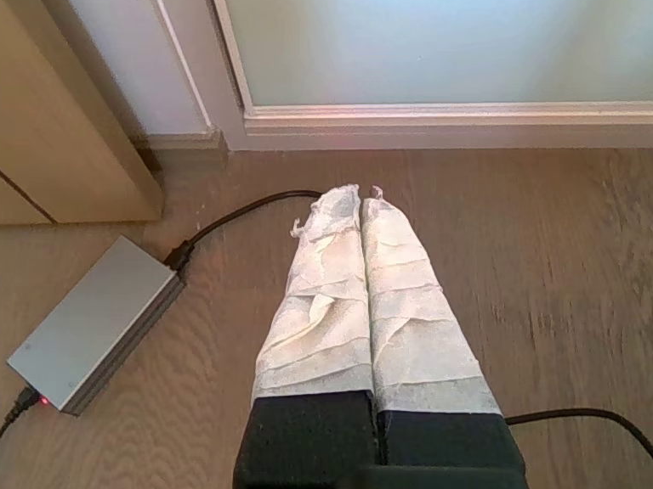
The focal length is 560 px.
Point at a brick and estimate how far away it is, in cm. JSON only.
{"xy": [97, 323], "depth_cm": 69.4}
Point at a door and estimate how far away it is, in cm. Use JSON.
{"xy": [504, 5], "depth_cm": 61.3}
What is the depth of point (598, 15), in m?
0.62
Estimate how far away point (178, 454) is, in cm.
68.0
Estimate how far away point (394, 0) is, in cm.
61.2
